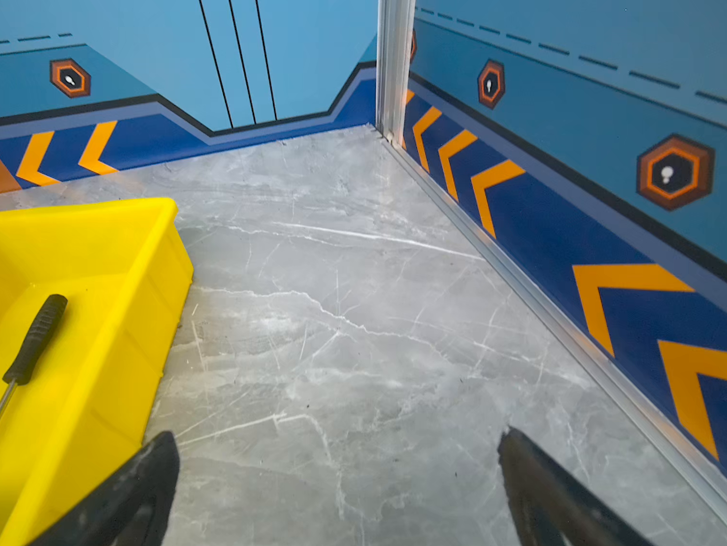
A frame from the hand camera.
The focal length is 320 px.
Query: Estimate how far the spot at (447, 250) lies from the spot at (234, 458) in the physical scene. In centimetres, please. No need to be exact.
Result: 25 centimetres
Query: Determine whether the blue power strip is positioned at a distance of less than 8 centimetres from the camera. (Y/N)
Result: no blue power strip in this image
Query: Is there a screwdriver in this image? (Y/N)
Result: Y
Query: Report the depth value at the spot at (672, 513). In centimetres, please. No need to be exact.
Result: 19 centimetres
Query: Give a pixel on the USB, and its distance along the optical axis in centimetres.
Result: no USB in view
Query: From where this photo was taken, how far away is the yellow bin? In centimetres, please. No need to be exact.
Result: 19 centimetres
